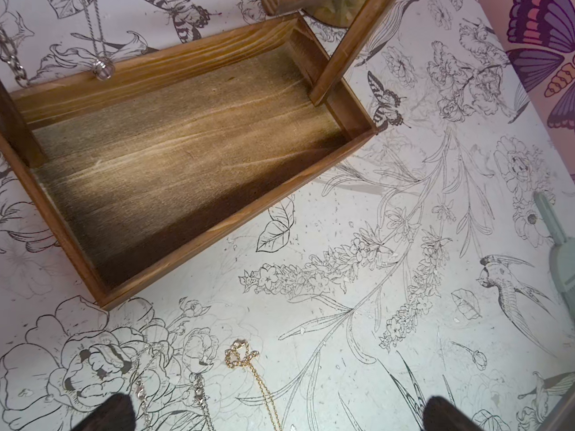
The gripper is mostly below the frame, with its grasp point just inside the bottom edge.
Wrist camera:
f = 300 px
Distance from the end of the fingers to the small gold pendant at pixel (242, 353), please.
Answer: Approx. 16.0 cm.
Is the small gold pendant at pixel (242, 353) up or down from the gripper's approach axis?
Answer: Down.
